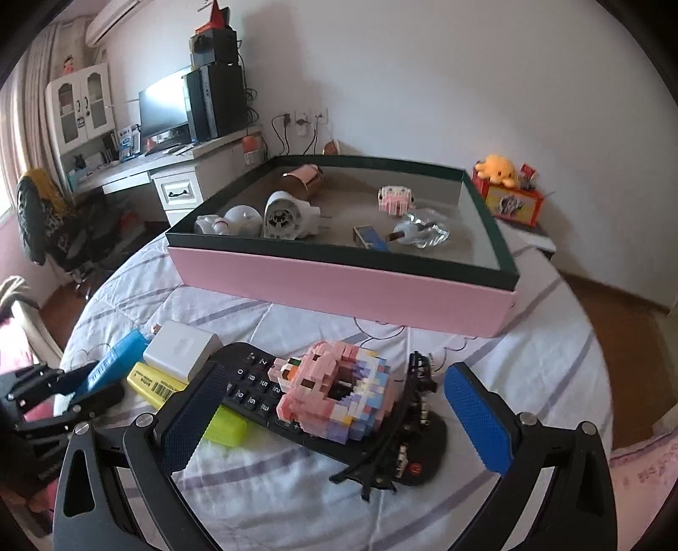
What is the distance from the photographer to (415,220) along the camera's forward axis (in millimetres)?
242

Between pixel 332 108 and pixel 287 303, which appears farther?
pixel 332 108

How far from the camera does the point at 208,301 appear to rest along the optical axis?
206 millimetres

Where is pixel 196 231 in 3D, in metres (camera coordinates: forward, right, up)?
(0.209, -0.123, 0.054)

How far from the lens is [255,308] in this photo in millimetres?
199

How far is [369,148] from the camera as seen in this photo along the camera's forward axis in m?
1.11

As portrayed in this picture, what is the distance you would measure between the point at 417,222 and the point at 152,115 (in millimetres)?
1703

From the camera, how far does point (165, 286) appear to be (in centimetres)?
22.2

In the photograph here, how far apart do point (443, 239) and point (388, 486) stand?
225 mm

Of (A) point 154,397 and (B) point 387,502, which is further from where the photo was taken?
(A) point 154,397

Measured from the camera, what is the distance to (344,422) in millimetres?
100

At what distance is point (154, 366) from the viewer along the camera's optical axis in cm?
14.1

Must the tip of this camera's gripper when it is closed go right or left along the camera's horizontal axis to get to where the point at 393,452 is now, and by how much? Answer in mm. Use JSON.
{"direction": "right", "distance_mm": 26}

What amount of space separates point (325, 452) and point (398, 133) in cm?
125.2

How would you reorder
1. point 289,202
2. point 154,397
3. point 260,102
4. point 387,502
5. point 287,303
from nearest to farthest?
1. point 387,502
2. point 154,397
3. point 287,303
4. point 289,202
5. point 260,102

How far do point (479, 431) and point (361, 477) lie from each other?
0.06 m

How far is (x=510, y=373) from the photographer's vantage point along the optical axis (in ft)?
0.46

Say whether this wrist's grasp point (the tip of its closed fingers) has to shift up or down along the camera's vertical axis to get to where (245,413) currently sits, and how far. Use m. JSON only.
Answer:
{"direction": "down", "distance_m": 0.030}

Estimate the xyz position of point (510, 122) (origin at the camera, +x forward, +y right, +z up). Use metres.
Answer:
(0.801, 0.812, 0.768)

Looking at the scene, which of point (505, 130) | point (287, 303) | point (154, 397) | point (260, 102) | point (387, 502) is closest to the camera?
point (387, 502)

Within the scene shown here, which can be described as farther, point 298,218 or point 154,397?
point 298,218

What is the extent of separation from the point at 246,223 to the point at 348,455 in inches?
7.88

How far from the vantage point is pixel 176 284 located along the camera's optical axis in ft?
0.74

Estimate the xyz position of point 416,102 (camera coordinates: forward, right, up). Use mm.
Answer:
(899, 368, 834)

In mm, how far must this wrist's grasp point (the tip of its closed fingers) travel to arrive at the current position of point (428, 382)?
53

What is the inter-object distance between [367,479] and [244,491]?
6.5 centimetres

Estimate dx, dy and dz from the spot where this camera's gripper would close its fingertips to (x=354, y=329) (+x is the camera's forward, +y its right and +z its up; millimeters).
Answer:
(51, 13, 9)
